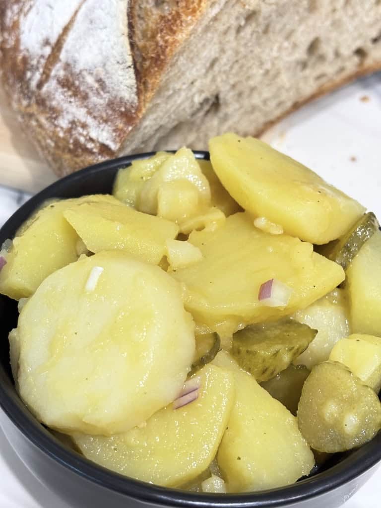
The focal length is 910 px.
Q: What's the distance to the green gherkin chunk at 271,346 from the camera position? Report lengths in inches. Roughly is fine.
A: 10 inches
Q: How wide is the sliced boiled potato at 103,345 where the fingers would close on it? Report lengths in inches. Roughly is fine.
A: 2 inches
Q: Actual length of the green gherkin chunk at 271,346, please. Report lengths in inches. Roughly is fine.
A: 1 inch
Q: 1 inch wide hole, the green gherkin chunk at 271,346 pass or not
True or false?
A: true
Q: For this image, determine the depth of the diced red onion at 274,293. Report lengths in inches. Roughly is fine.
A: 10 inches
